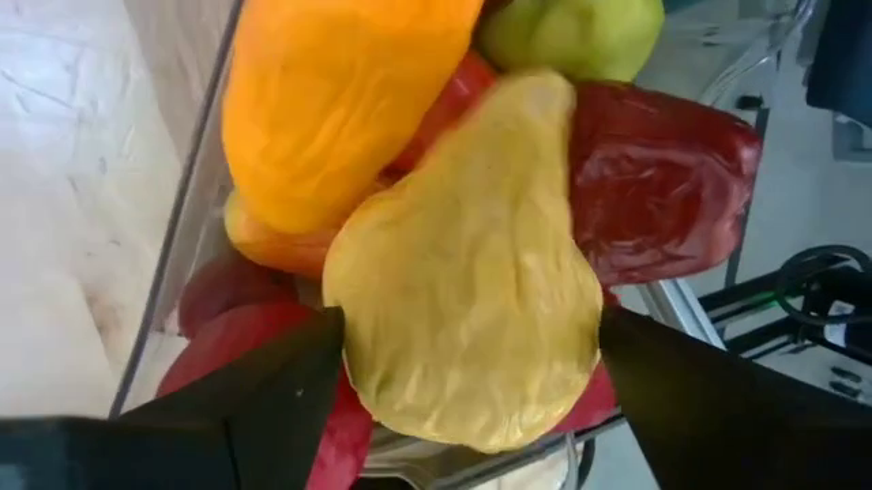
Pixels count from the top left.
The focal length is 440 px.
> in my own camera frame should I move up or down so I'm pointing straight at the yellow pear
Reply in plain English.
Judging by the wrist camera, the tool tip reaches alignment with the yellow pear by moving up.
